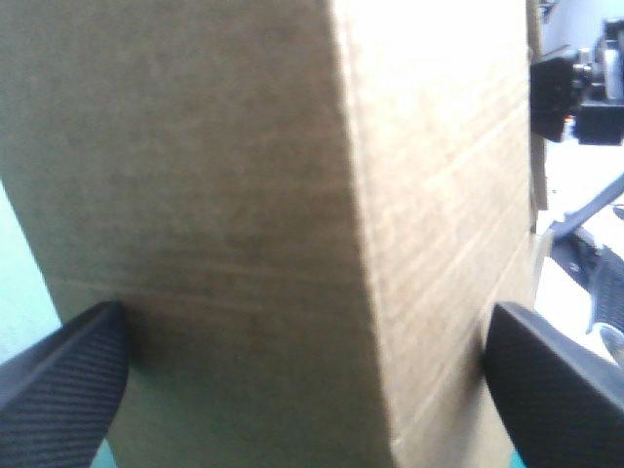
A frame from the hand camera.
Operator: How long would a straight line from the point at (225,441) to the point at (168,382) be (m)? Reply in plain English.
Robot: The segment joining the point at (225,441) and the point at (168,382) has a length of 0.020 metres.
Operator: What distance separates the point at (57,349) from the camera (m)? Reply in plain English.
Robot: The scene depth at the point at (57,349) is 0.091 metres.
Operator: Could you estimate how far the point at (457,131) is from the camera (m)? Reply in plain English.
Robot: Relative to the camera, the point at (457,131) sits at a depth of 0.107 metres.
